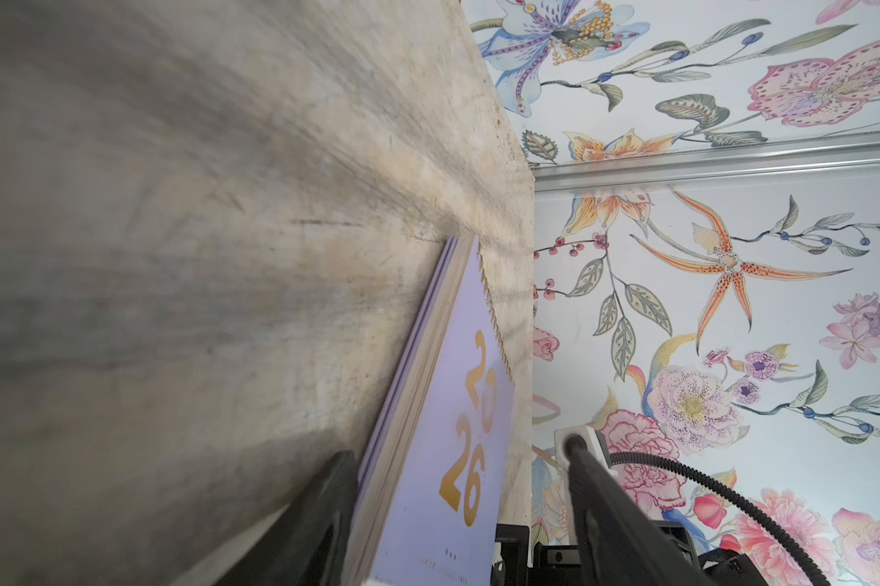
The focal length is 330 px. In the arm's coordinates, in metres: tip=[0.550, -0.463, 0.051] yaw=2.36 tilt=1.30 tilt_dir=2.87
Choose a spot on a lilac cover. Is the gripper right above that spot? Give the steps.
Lilac cover: pixel (431, 550)
Going straight down, the gripper lands at: (394, 459)
Error right in the image ≈ 0.024 m
Error up in the image ≈ -0.041 m
Image right, in the arm's axes = (cos(yaw), sin(yaw)) = (cos(2.36), sin(2.36)) = (-0.710, 0.704)
Image up, in the arm's axes = (-sin(yaw), cos(yaw)) = (-0.704, -0.710)
Move = error right * image right + error up * image up = 0.024 * (-0.710, 0.704) + (-0.041) * (-0.704, -0.710) = (0.012, 0.046) m
Goal = tip + move = (0.550, -0.463) + (0.012, 0.046) = (0.562, -0.417) m
Distance to move = sqrt(0.012^2 + 0.046^2) = 0.048 m
Lined up (within 0.02 m)? 0.048 >= 0.02, so no
